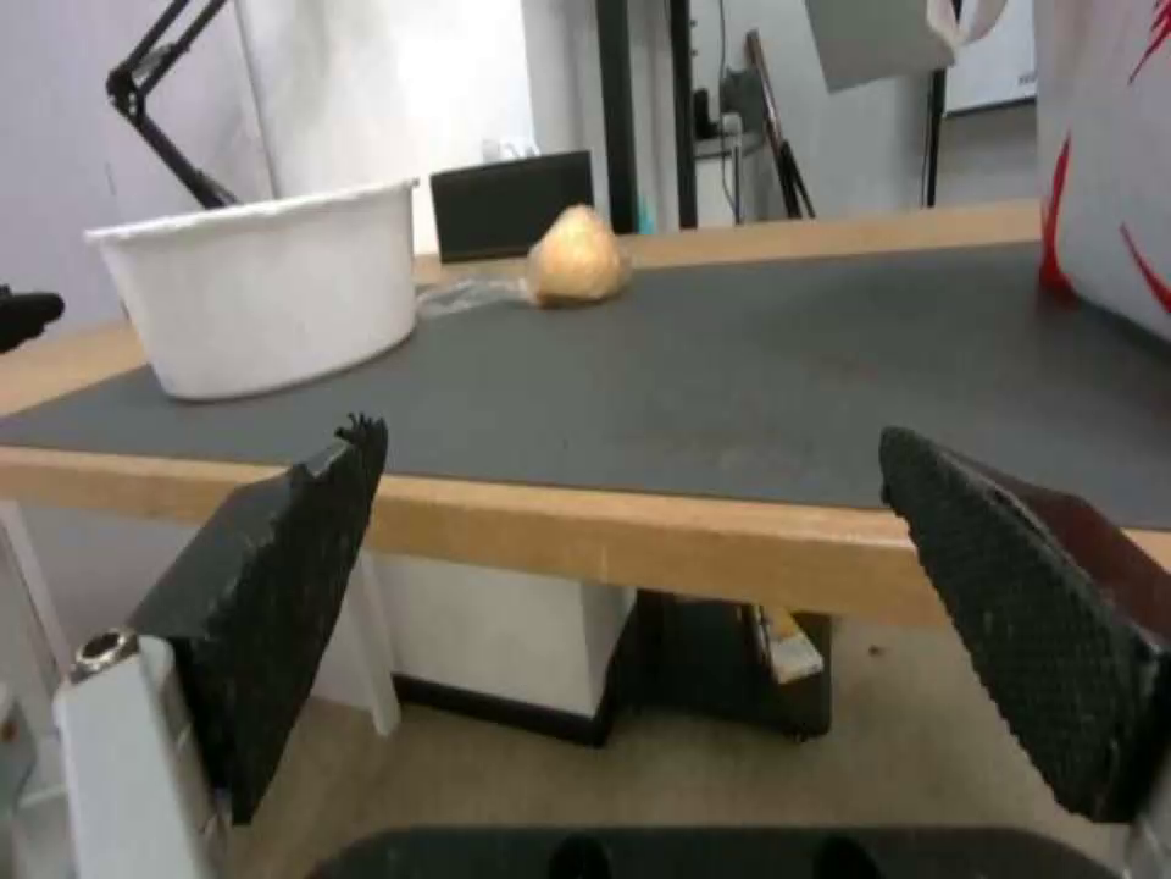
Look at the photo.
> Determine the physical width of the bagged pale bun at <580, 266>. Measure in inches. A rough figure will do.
3 in.
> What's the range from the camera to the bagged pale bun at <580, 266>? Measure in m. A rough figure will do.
0.50 m.
